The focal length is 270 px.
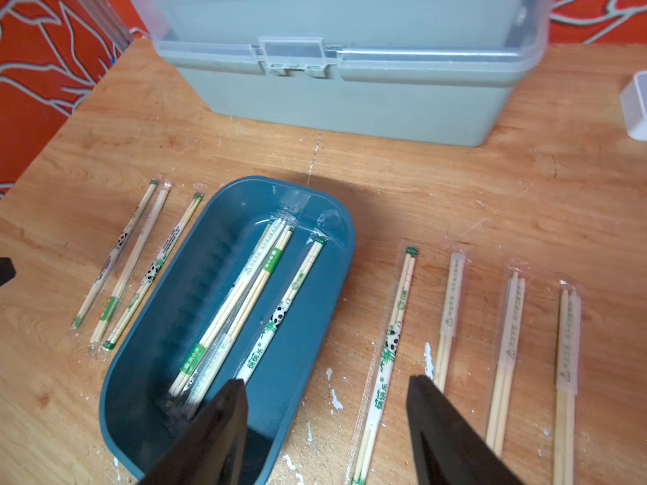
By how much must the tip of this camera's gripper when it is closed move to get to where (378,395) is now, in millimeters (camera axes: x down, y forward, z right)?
(75, 142, 46)

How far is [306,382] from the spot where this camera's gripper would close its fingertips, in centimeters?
11.4

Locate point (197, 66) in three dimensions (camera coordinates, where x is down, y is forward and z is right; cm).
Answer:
(-20.7, 34.0, -15.8)

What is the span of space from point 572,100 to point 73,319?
26.01 inches

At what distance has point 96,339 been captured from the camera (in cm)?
33.1

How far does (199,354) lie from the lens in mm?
282

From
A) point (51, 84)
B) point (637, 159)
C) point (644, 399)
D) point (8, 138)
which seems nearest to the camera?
point (644, 399)

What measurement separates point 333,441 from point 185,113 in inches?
19.90

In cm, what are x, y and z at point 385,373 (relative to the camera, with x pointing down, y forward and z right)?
(10.9, 24.4, 5.5)

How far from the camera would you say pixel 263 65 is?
0.300 m

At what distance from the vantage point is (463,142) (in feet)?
1.007

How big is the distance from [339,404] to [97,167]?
527 mm

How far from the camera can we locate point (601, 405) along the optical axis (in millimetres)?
207

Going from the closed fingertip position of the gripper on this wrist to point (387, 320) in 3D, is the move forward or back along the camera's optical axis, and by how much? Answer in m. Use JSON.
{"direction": "forward", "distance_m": 0.169}

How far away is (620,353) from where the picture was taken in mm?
215

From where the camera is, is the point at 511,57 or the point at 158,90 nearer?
the point at 511,57

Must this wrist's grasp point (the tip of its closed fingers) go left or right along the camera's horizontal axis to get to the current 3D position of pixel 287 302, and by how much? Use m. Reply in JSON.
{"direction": "left", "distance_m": 0.039}

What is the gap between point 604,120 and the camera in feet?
0.960

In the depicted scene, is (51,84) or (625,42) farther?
(51,84)

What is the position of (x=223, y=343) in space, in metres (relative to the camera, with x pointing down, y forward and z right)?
(0.097, 0.286, -0.104)

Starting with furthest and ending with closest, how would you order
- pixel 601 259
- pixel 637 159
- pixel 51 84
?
pixel 51 84, pixel 637 159, pixel 601 259

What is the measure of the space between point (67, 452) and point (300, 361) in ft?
0.857

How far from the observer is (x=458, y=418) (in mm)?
75

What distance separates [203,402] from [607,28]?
0.630m

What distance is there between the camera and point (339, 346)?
0.266 metres

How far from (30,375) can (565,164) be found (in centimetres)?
65.5

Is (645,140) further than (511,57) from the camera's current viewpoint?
Yes
